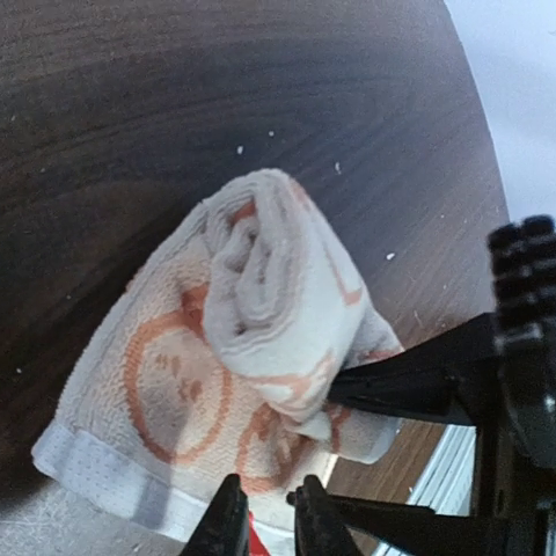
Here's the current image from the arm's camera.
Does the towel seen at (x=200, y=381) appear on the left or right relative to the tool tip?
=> Hmm, left.
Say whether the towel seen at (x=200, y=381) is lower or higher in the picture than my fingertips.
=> The towel seen at (x=200, y=381) is higher in the picture.
